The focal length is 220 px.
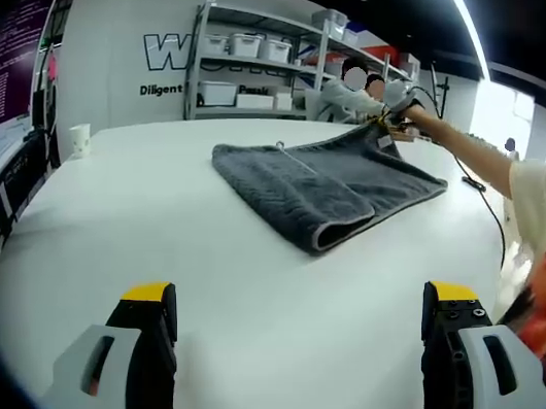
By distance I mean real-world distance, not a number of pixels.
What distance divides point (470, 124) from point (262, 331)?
6.631m

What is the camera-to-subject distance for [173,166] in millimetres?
409

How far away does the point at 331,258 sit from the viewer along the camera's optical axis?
22.1cm

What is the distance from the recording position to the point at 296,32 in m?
2.243

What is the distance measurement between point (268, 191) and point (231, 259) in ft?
0.434

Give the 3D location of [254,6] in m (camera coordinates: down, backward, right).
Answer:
(-2.621, -2.015, -0.341)

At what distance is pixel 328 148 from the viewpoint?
59.3cm

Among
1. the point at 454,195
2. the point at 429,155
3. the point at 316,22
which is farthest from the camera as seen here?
the point at 316,22

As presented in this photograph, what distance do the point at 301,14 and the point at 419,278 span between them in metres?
3.668

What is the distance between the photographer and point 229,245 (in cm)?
22.7

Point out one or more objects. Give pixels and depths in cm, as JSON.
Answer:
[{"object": "dark grey terry towel", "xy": [323, 183], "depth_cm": 36.3}, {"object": "white round table", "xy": [169, 252], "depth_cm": 20.3}]

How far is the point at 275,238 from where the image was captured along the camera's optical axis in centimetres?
24.5

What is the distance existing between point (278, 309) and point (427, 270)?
17.7 cm

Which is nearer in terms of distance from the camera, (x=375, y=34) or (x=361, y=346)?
(x=361, y=346)

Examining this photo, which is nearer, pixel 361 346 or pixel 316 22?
pixel 361 346

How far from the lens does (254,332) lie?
0.461 ft

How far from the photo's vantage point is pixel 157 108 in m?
2.153

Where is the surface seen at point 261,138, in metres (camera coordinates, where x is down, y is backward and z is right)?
(-0.211, -0.680, -0.041)
